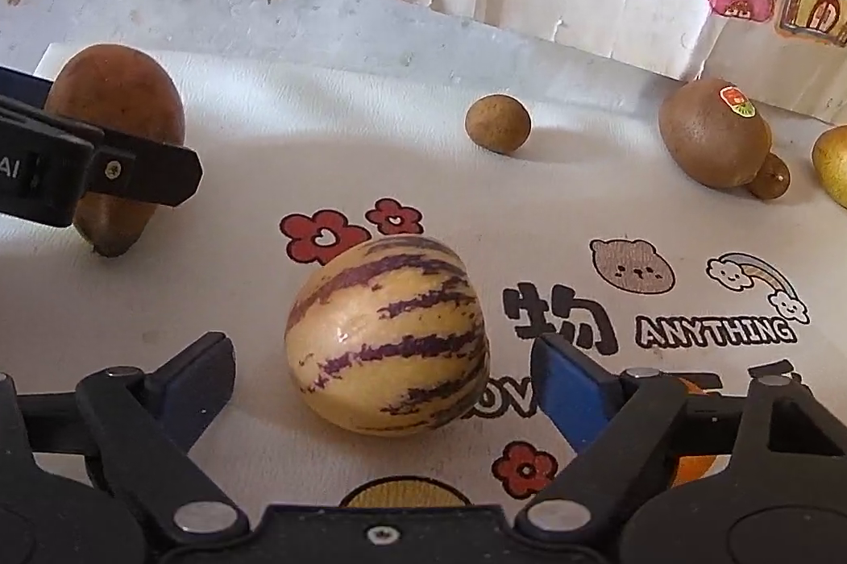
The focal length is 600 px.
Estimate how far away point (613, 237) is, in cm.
24.3
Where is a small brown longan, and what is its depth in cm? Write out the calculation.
Location: (498, 125)
Edge pixels: (469, 108), (528, 138)
Size in the image = √((528 - 469)² + (138 - 108)²) = 66 px
Real size ≈ 3.0 cm
Depth = focal length · real size / size in the image = 600 · 3.0 / 66 = 27.3 cm
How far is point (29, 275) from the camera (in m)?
0.173
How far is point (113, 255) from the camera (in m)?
0.184
